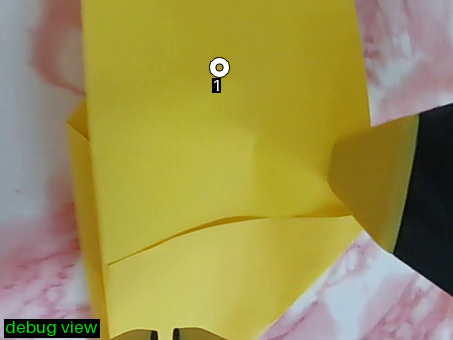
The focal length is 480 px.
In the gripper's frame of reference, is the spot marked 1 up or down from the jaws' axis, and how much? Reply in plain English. Just 2.3 centimeters up.
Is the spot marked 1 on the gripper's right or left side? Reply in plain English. It's right for the spot marked 1.
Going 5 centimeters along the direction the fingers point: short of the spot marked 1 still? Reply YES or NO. YES
